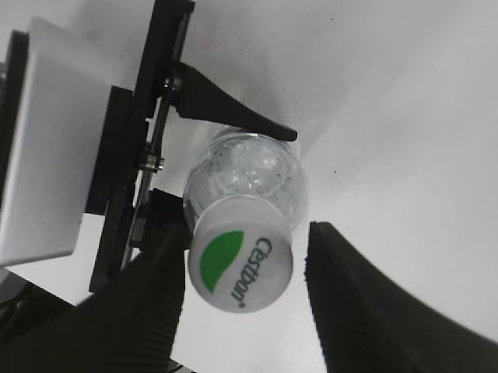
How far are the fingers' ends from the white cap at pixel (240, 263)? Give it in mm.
approximately 11mm
